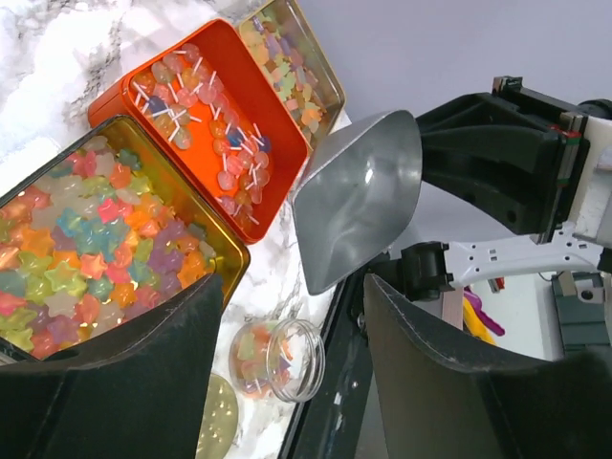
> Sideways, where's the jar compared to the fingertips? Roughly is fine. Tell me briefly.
For the jar: 25 millimeters left.
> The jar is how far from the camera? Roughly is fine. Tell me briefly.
Around 385 millimeters.
